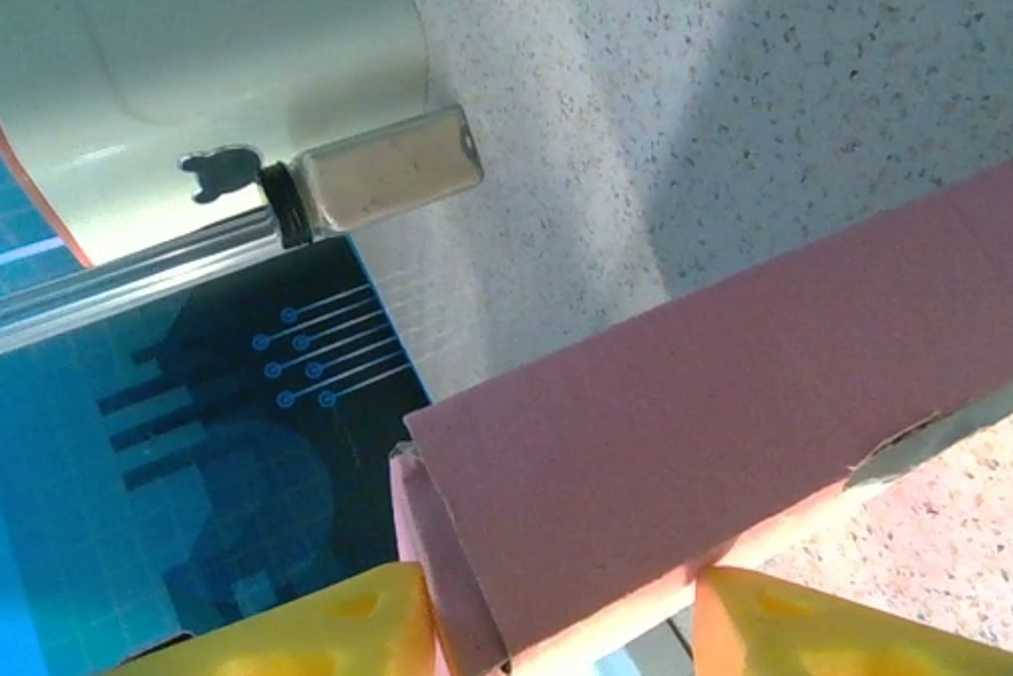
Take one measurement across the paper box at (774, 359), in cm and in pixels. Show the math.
Physical size ≈ 3.0 cm
Edge pixels: (731, 278), (848, 498)
Apparent size = √((848 − 731)² + (498 − 278)²) = 249 px
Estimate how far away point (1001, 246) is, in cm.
10.9
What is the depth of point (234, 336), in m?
0.86
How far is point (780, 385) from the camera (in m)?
0.09
